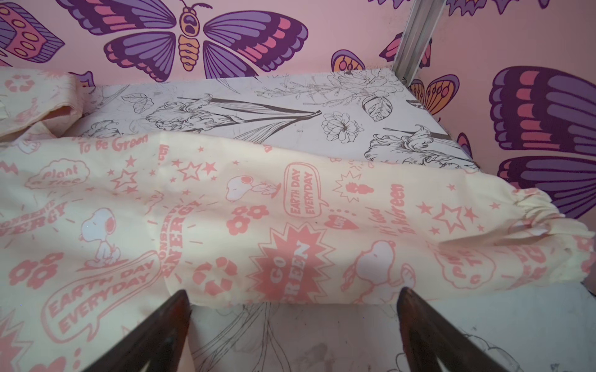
Question: How much lateral travel brings the tool tip in line with the printed cloth @ <290, 219>? (Unit: millimetres)
Answer: Left: 4 mm

Question: By how much should the gripper move forward to bring its tips level with the printed cloth @ <290, 219>?
1) 75 mm 2) 49 mm 3) 176 mm 4) 115 mm
Answer: 1) 75 mm

